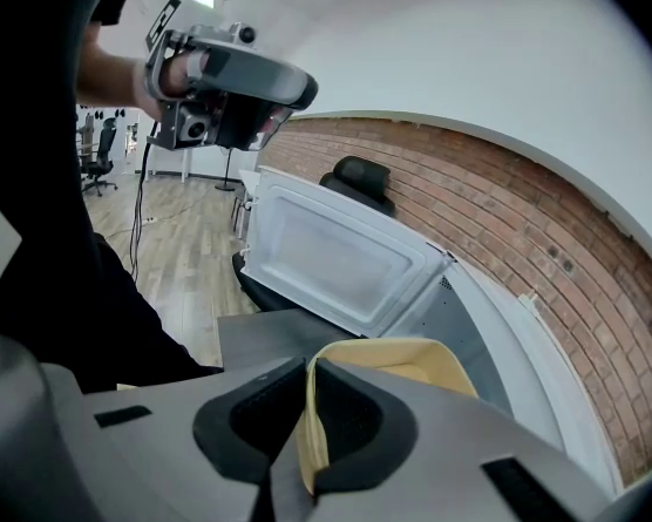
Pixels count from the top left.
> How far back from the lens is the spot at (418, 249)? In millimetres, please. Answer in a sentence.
The spot at (418, 249) has a depth from the camera of 267 millimetres.
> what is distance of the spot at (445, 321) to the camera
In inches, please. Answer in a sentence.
Along the camera's viewing axis, the spot at (445, 321) is 12.9 inches out.
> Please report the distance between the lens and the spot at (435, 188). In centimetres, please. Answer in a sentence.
Looking through the camera, the spot at (435, 188) is about 70.8 centimetres away.
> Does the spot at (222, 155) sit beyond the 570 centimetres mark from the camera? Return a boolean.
false
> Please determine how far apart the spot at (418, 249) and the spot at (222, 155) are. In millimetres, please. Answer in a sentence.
The segment joining the spot at (418, 249) and the spot at (222, 155) has a length of 4062 millimetres.
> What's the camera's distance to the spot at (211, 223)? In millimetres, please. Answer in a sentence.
The z-distance from the camera to the spot at (211, 223) is 1835 millimetres.
